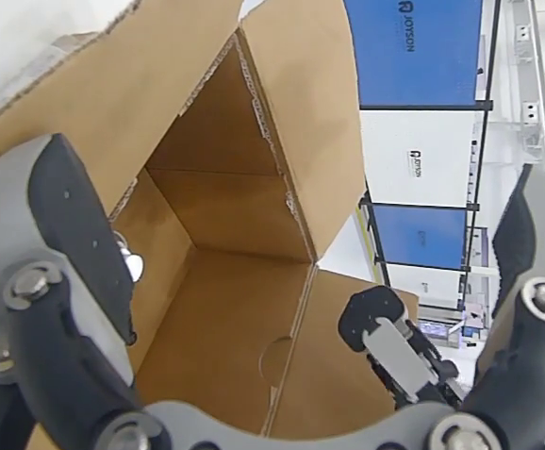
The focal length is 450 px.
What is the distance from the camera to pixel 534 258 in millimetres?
92

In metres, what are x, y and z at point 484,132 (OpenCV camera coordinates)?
(1.556, -0.666, 3.165)

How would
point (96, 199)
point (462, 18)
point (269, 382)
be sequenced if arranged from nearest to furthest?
1. point (96, 199)
2. point (269, 382)
3. point (462, 18)

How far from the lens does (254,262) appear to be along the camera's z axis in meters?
0.543

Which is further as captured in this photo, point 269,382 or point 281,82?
point 269,382

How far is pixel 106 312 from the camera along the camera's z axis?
93 mm

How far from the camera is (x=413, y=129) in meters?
3.370

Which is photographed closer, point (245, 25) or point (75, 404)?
point (75, 404)

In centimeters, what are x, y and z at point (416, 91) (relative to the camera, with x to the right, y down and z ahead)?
(102.0, -93.8, 304.0)

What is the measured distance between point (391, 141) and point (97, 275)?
3.676 meters

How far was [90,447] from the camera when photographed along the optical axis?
0.068m

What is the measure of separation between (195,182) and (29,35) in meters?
0.196

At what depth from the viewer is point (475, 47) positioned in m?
2.574

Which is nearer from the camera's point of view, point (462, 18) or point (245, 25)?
point (245, 25)

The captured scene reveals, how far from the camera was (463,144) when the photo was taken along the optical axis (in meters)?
3.347

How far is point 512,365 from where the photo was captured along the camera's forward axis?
2.87 inches

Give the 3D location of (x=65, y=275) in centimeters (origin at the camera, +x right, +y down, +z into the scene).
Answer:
(-3.6, 0.9, 8.3)

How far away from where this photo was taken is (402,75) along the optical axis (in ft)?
9.687

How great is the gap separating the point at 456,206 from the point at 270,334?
396.3 cm

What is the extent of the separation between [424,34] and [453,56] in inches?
9.69

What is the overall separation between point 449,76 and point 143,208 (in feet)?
9.428

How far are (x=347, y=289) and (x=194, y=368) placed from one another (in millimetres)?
180

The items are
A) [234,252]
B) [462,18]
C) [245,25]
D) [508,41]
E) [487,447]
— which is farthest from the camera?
[508,41]
